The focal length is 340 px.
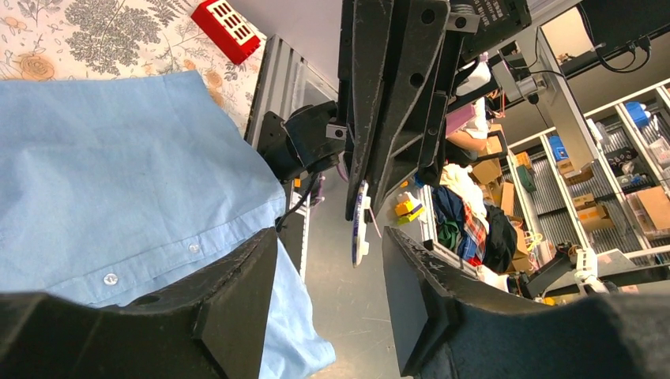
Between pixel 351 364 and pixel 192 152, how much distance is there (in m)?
0.387

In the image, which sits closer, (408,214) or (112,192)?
(112,192)

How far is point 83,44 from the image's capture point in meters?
0.393

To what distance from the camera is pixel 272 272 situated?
129 mm

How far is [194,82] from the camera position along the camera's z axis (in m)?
0.479

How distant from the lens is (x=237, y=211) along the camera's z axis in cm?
45.3

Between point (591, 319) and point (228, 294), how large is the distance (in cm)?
6.7

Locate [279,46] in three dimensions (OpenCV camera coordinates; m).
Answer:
(-0.118, -0.302, 0.695)

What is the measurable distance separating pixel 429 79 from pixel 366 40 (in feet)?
0.154

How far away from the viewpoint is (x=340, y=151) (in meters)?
0.457

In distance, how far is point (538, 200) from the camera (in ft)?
12.593

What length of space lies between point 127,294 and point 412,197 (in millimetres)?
628

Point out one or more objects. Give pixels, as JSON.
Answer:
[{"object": "label", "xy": [497, 10]}]

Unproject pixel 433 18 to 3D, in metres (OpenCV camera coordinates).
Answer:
(0.049, -0.089, 0.172)

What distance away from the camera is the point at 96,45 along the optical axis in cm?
40.6

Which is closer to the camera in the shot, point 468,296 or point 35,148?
point 468,296

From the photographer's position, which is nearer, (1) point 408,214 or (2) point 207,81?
(2) point 207,81

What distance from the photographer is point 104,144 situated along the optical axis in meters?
0.362
